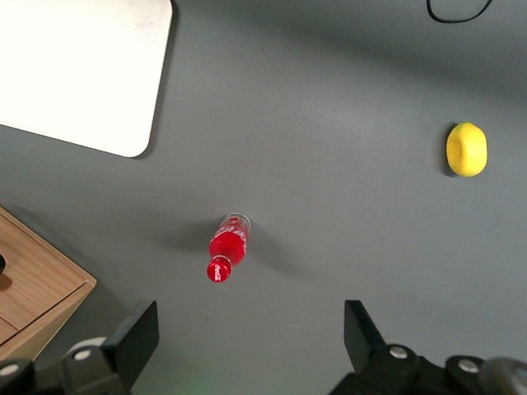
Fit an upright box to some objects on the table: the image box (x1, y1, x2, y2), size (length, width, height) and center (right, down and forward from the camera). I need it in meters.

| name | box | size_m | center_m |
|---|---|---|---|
| red soda bottle | [207, 213, 250, 282] | [0.048, 0.042, 0.189] | [-0.047, 0.061, 0.475] |
| yellow lemon | [446, 122, 487, 177] | [0.084, 0.048, 0.047] | [0.326, -0.079, 0.509] |

